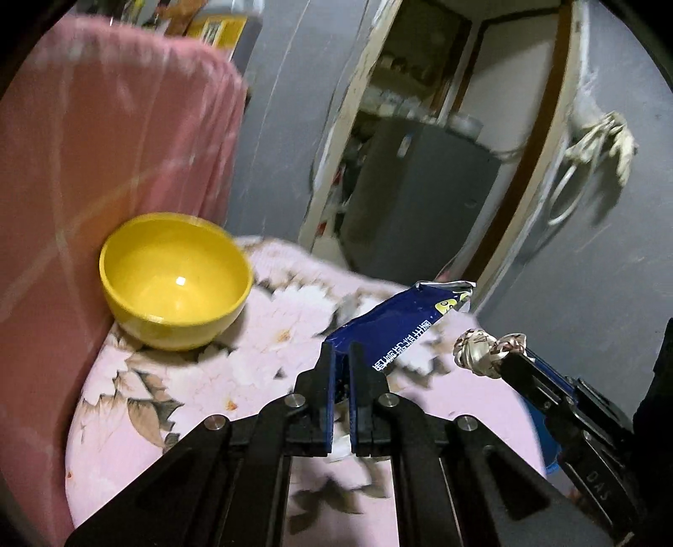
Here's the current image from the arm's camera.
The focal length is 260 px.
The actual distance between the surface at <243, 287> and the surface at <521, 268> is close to 102.9 cm.
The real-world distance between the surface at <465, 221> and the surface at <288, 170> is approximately 94.4 cm.
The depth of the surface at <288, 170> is 56.6 cm.
